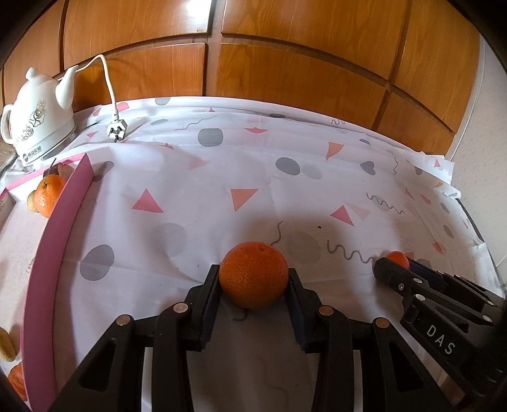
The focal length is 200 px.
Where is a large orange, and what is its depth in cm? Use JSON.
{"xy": [253, 279], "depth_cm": 9.2}
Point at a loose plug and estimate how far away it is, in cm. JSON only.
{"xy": [117, 130], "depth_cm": 21.4}
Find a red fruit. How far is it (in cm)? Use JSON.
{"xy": [398, 259], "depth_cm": 12.6}
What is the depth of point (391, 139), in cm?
35.9
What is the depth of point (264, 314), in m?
0.105
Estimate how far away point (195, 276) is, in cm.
11.4
